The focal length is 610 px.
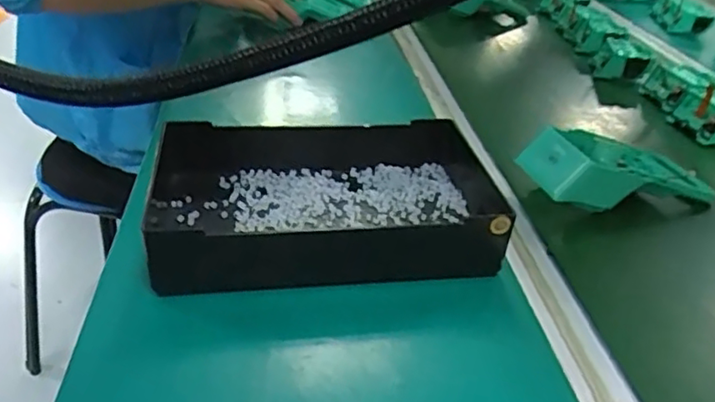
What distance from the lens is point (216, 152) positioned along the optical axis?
20.98 inches

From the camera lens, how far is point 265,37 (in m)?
0.916

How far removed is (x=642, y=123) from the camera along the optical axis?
790 mm

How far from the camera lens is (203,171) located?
0.535 m

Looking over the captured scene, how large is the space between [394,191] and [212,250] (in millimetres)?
186

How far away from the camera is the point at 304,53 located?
36.27 inches

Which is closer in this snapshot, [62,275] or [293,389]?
[293,389]

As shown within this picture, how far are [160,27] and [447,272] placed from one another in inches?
24.80

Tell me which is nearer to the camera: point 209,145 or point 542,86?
point 209,145

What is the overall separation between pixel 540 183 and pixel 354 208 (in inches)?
7.95

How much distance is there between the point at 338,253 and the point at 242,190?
0.140 meters

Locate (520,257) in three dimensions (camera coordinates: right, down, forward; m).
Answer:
(0.130, 0.045, 0.485)

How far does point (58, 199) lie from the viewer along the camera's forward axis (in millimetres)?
1028

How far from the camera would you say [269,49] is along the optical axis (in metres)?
0.916

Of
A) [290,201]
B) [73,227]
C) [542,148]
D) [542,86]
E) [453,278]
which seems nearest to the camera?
[453,278]

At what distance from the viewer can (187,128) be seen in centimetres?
52.9

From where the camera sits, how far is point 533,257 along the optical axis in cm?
49.7

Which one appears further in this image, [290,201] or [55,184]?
[55,184]

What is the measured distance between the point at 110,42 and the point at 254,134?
425 millimetres

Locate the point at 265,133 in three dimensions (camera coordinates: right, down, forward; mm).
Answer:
(-83, -60, 549)

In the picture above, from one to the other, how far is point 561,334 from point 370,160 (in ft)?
0.772

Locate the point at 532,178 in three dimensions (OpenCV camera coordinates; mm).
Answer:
(172, -22, 594)

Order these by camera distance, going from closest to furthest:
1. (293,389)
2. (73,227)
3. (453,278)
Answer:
(293,389) < (453,278) < (73,227)
